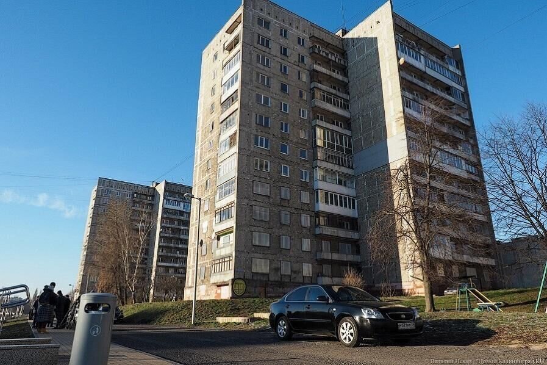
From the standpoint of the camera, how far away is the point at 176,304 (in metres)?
30.0

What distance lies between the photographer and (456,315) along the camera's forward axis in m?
13.2

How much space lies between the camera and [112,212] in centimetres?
4719

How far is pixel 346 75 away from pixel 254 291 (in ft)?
105

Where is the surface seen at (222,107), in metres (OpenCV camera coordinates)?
(-6.07, -9.03, 46.31)

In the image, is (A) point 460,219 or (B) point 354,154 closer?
(A) point 460,219

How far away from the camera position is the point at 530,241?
70.9ft

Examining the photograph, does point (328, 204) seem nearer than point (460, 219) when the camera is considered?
No

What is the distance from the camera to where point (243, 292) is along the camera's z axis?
3609cm

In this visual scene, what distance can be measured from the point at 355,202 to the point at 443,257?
82.3 feet

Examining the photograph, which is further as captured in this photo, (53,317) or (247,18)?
(247,18)

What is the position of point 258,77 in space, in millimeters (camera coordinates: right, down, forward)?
(-1690, -12148, 44594)

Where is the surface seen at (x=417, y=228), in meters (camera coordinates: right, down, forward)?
(6.56, 2.10, 17.61)

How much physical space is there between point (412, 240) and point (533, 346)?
32.2ft

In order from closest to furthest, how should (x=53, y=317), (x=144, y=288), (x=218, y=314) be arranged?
(x=53, y=317) → (x=218, y=314) → (x=144, y=288)

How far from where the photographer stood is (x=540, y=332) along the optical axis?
926 cm

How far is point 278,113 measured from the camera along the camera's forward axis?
44.8 m

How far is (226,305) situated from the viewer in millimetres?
27844

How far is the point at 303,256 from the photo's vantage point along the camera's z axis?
41062 millimetres

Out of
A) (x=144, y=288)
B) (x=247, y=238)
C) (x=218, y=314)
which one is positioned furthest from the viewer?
(x=144, y=288)

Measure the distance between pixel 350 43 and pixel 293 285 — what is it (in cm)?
3419

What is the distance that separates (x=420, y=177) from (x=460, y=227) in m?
3.24

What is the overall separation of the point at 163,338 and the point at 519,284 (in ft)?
160
